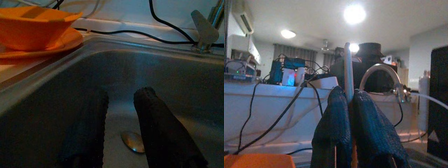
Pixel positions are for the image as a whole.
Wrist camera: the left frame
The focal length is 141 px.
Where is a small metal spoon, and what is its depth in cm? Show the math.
Position in the image: (133, 141)
Endpoints: (129, 131), (134, 151)
Size in the image = √((134 - 129)² + (151 - 131)²) = 21 px
True size ≈ 4.5 cm
Depth = focal length × true size / size in the image = 141 × 4.5 / 21 = 30.2 cm
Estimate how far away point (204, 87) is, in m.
0.295
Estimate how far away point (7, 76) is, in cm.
18.7
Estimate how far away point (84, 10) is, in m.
0.415
